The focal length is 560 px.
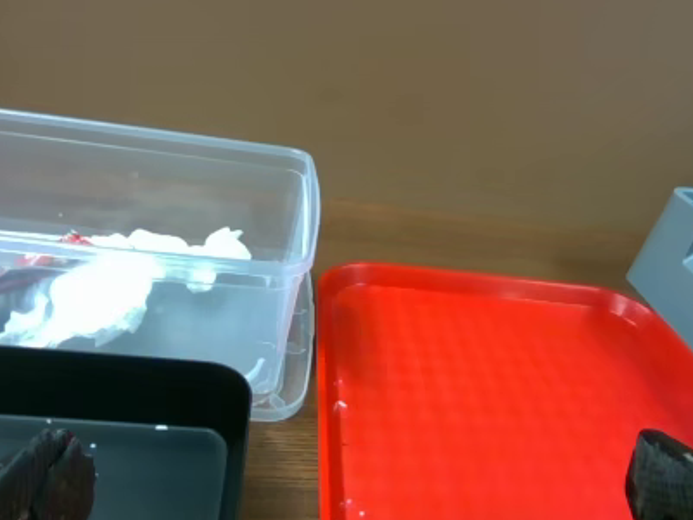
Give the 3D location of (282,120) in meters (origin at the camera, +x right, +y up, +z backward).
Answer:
(-0.065, 0.144, -0.581)

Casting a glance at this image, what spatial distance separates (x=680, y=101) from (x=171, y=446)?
0.612 meters

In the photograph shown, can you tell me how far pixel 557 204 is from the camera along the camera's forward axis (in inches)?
25.63

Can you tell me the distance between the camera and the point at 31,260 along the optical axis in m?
0.267

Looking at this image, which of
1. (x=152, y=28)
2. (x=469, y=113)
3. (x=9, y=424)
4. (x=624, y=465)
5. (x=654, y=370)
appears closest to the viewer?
(x=9, y=424)

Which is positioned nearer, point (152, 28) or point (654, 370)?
point (654, 370)

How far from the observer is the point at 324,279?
45.4 cm

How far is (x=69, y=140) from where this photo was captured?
0.415m

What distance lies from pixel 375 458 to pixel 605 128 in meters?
0.474

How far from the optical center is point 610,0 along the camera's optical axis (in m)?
0.544

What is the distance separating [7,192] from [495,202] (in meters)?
0.480

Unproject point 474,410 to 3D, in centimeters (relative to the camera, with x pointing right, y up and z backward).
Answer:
(8.3, -9.7, -36.1)

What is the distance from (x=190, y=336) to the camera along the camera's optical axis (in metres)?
0.311

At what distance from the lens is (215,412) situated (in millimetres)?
308

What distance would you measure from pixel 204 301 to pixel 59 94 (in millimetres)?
381

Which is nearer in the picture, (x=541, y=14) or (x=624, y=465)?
(x=624, y=465)

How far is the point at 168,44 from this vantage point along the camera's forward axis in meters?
0.538

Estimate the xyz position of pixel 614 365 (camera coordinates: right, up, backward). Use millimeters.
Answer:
(207, -82, -427)

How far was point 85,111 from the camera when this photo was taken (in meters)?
0.563

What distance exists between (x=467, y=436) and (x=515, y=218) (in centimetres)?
37.4

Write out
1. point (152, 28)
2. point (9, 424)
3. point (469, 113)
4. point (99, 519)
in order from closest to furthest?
point (99, 519) < point (9, 424) < point (152, 28) < point (469, 113)

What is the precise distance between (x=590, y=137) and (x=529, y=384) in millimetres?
344
